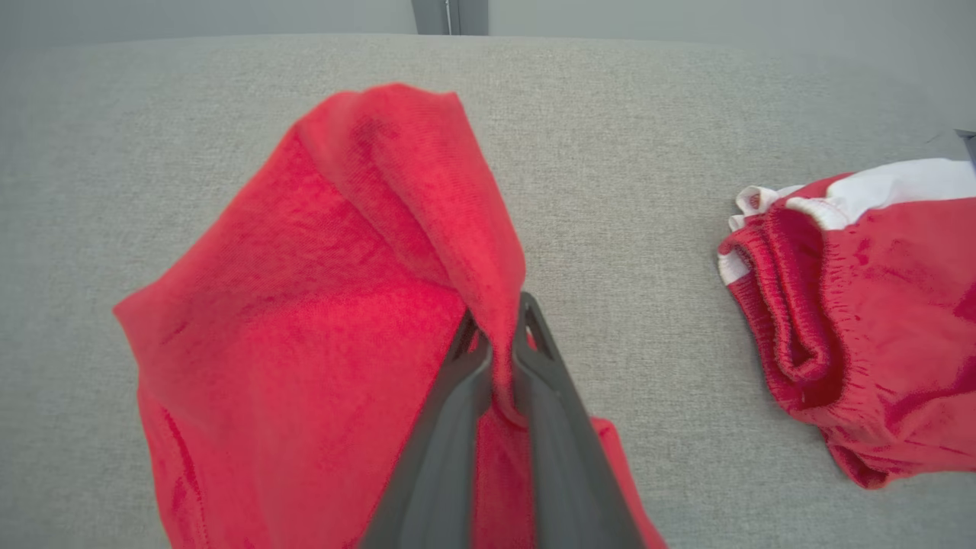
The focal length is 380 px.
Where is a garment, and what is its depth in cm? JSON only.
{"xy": [849, 258], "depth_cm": 16.3}
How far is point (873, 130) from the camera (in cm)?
25.6
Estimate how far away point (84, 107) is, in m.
0.260
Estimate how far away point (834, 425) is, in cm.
16.3
